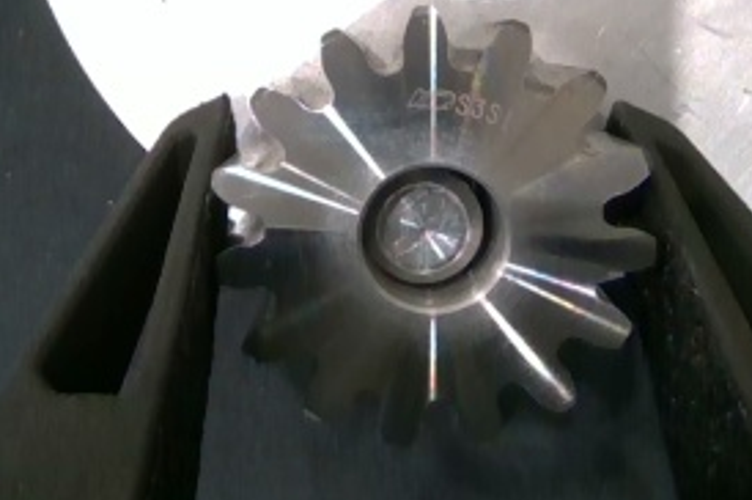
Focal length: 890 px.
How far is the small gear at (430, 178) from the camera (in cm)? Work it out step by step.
True size ≈ 4.4 cm
Edge pixels: (419, 12), (446, 398)
Size in the image = √((446 − 419)² + (398 − 12)²) = 387 px
Depth = focal length × true size / size in the image = 890 × 4.4 / 387 = 10.1 cm
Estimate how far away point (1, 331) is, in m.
0.147
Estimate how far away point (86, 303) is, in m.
0.086
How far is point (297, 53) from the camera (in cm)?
12.9
